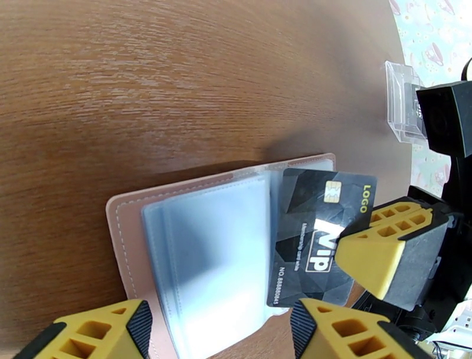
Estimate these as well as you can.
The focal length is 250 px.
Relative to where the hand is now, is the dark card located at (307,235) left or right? Right.
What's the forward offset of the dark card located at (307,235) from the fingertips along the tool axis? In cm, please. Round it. Roughly 4 cm.
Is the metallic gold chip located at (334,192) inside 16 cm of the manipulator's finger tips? Yes.
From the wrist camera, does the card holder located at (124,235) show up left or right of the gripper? Left.
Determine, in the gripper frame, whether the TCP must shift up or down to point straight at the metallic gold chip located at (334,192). Up.
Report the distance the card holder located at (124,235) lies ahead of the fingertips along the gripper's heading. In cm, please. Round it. Roughly 1 cm.
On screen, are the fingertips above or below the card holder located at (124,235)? Below.
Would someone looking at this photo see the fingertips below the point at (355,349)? No.
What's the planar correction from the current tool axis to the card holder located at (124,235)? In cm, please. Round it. Left: 4 cm and up: 3 cm.
